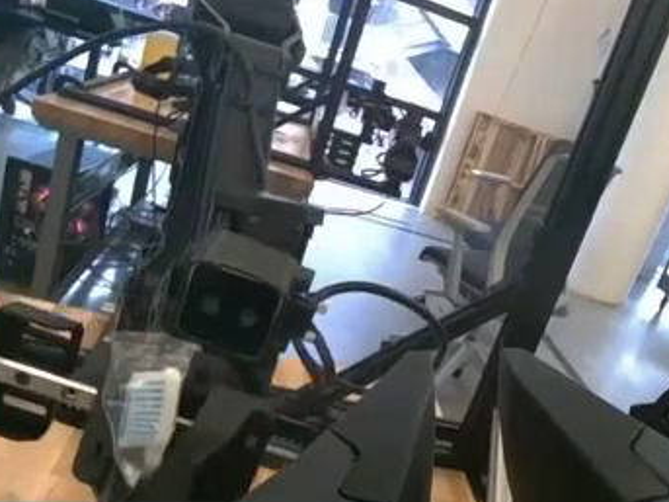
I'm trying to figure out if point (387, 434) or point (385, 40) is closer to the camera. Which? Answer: Point (387, 434)
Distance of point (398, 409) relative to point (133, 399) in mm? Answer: 192 mm
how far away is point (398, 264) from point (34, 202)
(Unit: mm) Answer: 1929 mm
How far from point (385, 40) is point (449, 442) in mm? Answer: 3842 mm
